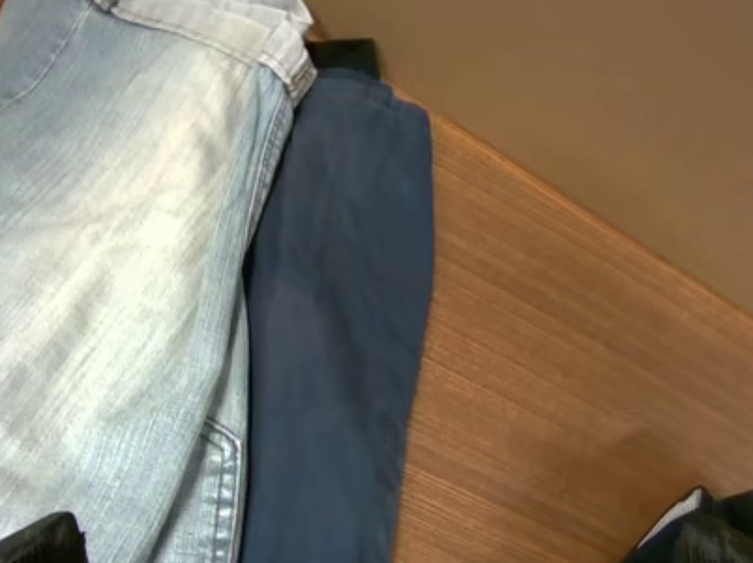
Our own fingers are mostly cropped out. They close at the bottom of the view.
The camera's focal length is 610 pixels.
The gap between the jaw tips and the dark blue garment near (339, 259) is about 27.1 cm.
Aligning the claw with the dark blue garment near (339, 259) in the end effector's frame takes 2.6 cm to the left and 4.8 cm down.
